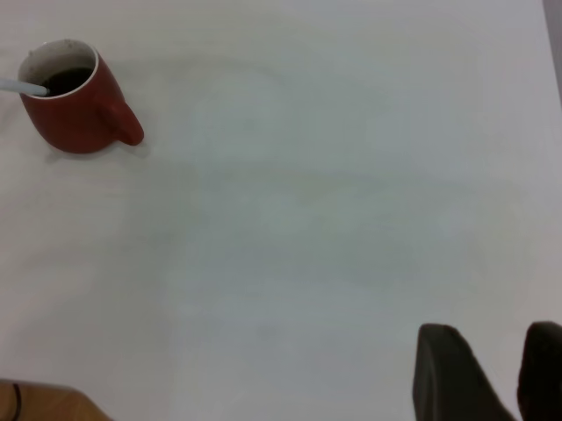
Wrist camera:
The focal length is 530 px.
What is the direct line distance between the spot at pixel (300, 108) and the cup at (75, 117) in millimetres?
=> 240 mm.
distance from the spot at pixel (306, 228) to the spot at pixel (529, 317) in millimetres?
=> 218 mm.
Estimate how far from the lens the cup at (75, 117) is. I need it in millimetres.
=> 525 mm.
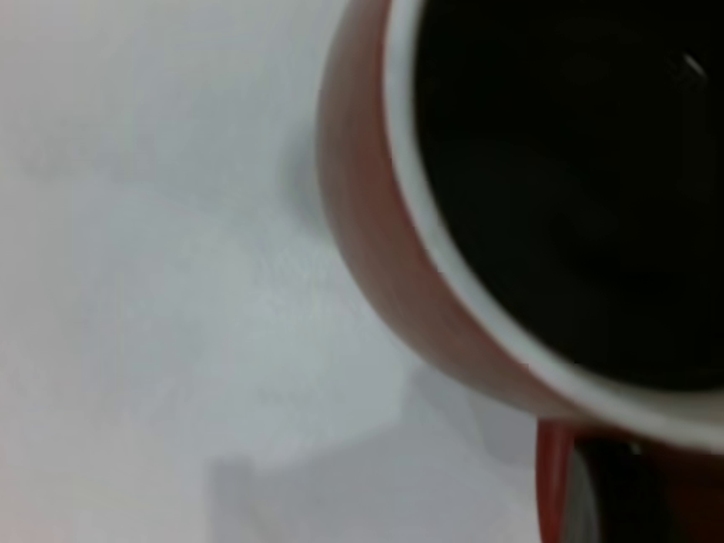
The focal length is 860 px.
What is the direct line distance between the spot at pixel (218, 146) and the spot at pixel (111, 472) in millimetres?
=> 78 mm.
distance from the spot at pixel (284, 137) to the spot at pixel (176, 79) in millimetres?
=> 28 mm.
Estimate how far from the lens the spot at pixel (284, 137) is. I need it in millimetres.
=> 198 mm.
